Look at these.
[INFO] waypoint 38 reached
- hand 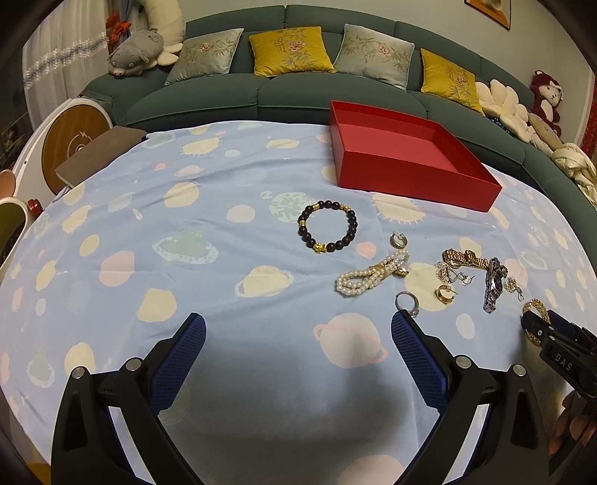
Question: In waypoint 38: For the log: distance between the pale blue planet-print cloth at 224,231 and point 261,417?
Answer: 16.2 centimetres

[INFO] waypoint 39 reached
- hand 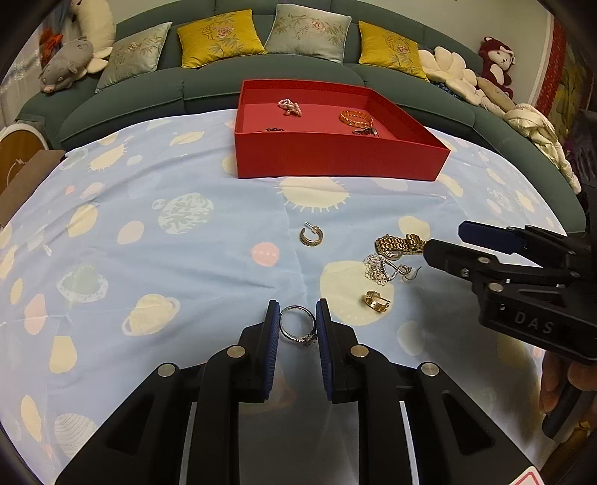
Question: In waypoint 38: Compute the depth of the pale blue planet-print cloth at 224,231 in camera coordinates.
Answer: 21.0 centimetres

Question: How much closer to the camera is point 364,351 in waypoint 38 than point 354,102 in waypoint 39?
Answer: 22.3 centimetres

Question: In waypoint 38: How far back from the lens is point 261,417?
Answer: 11.3 centimetres

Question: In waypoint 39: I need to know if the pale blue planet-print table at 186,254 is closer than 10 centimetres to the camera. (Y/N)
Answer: N

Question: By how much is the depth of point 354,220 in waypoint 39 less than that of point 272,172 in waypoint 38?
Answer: 8.7 centimetres

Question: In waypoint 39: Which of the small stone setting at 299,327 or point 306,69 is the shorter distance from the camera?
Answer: the small stone setting at 299,327

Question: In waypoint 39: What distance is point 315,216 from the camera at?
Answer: 18.7 centimetres

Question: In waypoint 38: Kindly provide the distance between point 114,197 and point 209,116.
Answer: 74.2 centimetres

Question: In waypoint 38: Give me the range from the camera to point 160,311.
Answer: 15.2 centimetres

